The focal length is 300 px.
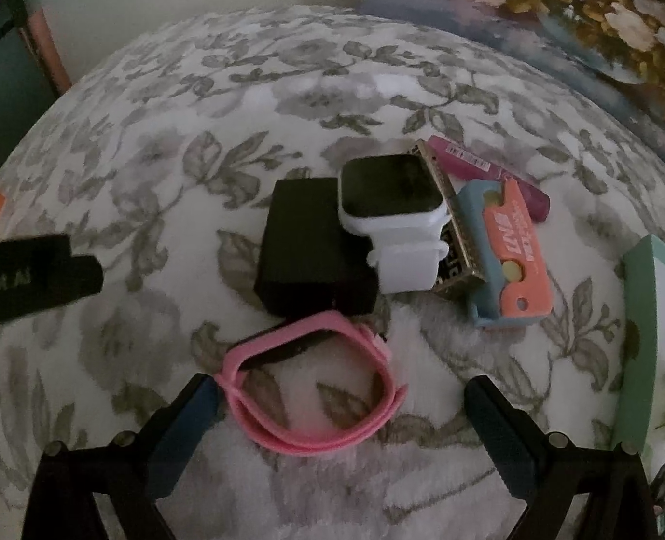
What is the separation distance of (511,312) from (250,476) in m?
0.120

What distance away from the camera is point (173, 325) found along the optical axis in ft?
0.395

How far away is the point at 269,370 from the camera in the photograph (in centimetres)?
11.1

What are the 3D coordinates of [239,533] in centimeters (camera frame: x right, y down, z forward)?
(-3.9, 10.5, 8.0)

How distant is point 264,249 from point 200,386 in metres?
0.054

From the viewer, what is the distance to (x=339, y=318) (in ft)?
0.337

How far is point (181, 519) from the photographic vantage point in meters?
0.081

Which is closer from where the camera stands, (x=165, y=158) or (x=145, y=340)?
(x=145, y=340)

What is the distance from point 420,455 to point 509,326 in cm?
6.6

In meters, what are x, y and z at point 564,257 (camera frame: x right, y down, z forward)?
(0.129, -0.009, 0.129)

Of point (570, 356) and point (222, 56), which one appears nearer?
point (570, 356)

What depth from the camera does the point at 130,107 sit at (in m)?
0.215

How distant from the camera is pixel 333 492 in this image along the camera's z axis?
9.0cm

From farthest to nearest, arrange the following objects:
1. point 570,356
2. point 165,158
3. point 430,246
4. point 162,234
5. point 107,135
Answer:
point 107,135 > point 165,158 > point 162,234 > point 570,356 > point 430,246

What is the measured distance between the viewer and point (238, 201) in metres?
0.149

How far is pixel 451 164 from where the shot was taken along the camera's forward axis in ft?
0.485

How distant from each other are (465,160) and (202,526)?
8.70 inches

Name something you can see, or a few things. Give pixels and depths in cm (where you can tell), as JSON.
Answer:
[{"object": "pink band", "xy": [313, 383]}, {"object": "soft blanket", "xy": [188, 151], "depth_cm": 16.9}, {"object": "white watch", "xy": [393, 212], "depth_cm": 8.4}, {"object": "black box", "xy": [306, 243], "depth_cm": 10.3}, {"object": "pink tube", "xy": [492, 168], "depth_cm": 14.3}, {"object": "green tray", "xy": [637, 335]}]
